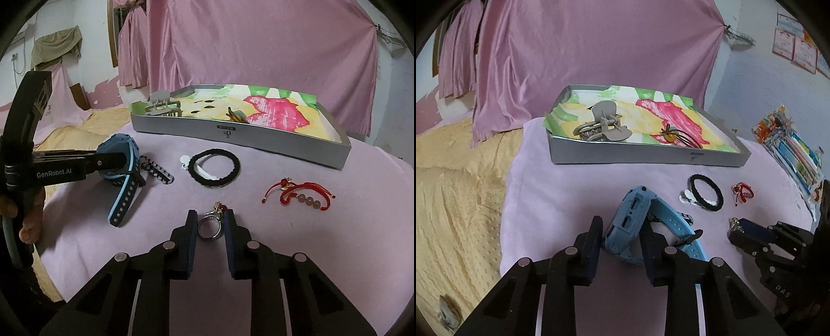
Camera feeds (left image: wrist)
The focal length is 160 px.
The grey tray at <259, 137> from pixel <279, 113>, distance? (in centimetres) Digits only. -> 16.8
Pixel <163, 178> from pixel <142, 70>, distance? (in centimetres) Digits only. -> 142.7
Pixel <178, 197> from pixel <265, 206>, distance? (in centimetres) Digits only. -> 8.1
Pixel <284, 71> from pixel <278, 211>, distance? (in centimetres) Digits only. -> 94.1
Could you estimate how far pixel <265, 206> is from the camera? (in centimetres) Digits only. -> 13.5
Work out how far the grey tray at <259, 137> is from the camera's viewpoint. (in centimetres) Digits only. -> 17.8
